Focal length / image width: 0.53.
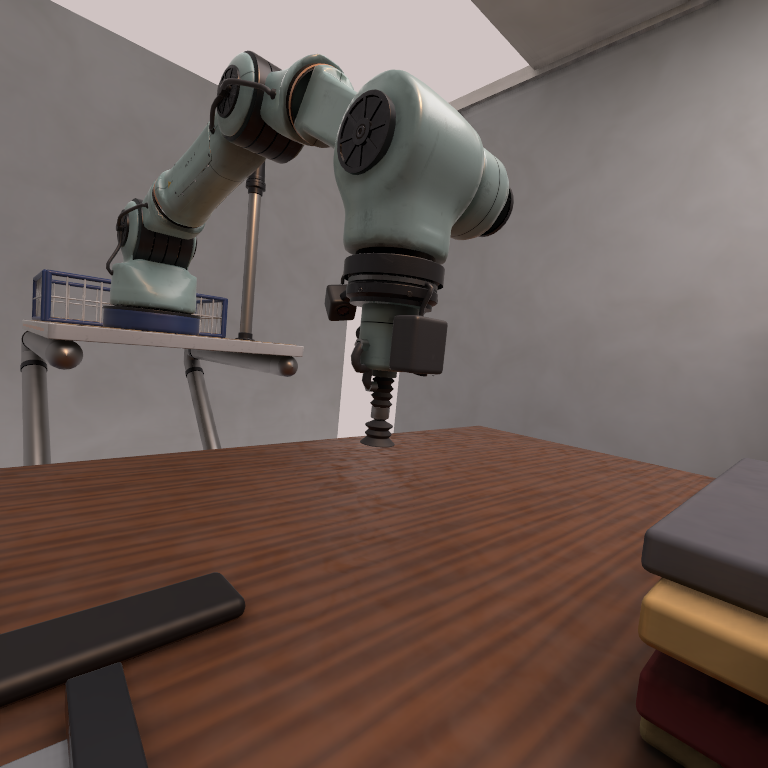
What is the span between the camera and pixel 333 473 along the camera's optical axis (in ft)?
2.564

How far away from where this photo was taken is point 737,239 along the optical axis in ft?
6.618

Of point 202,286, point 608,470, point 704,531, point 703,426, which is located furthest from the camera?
point 202,286

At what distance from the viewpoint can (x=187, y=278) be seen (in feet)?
2.764

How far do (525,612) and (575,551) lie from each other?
0.601ft

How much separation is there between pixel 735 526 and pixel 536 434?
101.74 inches

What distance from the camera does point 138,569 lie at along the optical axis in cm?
40.9

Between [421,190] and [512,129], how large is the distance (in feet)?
10.574

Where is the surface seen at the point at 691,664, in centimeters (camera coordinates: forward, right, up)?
(21.6, 15.8, -14.4)

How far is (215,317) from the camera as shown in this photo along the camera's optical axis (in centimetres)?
123.0

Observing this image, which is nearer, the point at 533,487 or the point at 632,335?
the point at 533,487

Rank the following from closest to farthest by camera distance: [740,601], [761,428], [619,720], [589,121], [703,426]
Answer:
[740,601] < [619,720] < [761,428] < [703,426] < [589,121]

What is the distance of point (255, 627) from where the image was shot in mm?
341

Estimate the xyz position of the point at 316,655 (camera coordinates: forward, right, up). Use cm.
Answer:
(31.7, -5.1, -20.4)

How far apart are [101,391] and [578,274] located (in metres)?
3.269

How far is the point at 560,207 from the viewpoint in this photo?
2.645 metres

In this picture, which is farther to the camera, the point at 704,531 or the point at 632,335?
the point at 632,335

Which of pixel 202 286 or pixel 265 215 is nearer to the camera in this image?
pixel 202 286

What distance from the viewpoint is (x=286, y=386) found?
395.4 cm

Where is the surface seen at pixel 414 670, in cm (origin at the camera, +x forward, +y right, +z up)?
(31.1, 2.3, -21.2)

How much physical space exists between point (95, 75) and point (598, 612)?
12.551 ft

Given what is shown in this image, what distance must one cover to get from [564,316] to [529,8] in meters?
1.684

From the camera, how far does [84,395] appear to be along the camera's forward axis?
2888mm
